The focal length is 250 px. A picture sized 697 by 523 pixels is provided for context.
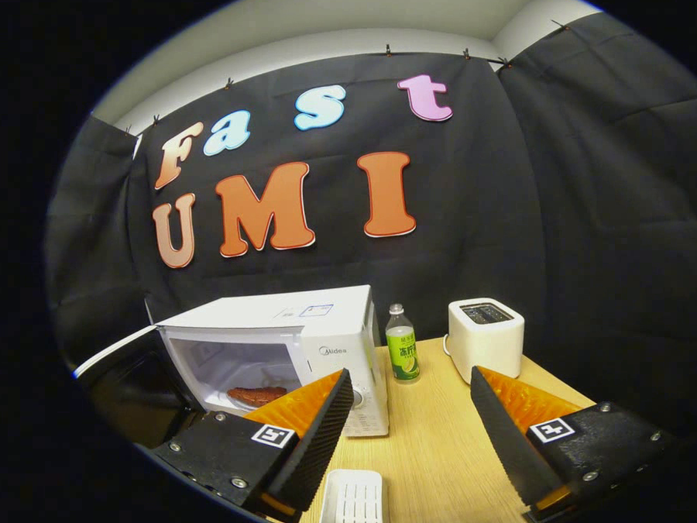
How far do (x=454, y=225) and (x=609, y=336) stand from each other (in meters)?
0.66

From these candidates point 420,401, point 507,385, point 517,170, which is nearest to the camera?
point 507,385

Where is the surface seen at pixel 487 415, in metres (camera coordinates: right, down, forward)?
(0.065, 0.092, 0.088)

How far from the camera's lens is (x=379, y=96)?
0.71 m

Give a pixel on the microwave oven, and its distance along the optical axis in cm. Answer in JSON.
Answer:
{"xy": [272, 342], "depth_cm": 33.7}

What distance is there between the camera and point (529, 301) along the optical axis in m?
0.68

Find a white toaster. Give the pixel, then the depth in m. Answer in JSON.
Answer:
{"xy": [485, 338], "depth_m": 0.367}

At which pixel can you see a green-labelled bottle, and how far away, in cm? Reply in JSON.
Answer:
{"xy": [402, 353], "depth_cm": 47.4}

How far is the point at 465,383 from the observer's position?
416 millimetres

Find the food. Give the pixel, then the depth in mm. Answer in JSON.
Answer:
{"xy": [257, 394], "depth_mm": 408}

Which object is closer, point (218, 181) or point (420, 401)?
point (420, 401)

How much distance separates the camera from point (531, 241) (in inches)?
26.47

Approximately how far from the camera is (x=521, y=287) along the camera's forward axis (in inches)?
27.08

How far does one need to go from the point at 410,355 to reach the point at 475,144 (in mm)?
782

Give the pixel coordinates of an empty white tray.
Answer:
(354, 504)

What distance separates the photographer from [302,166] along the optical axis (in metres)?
0.76

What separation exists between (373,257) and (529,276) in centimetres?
54.7

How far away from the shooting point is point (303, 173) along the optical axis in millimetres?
756

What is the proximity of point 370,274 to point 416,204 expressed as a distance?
28.5cm

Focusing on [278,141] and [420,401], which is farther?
[278,141]

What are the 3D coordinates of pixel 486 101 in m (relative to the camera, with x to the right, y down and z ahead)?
(0.487, -0.725, 0.661)

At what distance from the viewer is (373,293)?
75.5 centimetres
